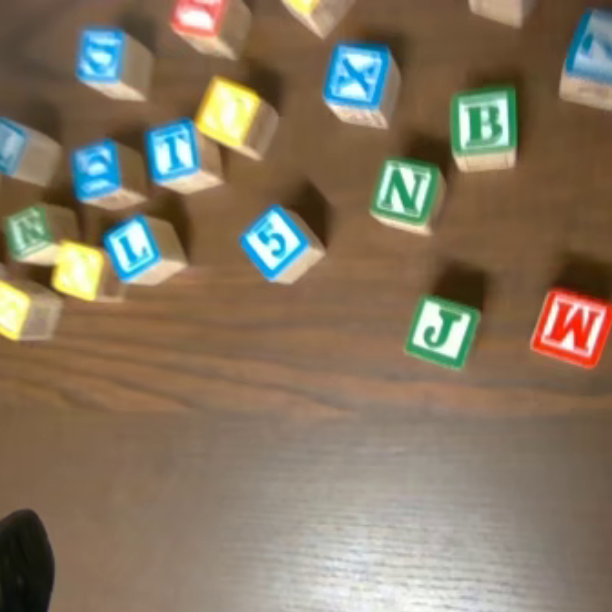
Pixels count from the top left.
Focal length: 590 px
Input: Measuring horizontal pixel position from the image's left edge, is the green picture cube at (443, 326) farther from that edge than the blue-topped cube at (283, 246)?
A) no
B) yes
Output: B) yes
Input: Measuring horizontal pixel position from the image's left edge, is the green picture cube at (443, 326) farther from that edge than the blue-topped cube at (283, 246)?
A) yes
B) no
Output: A) yes
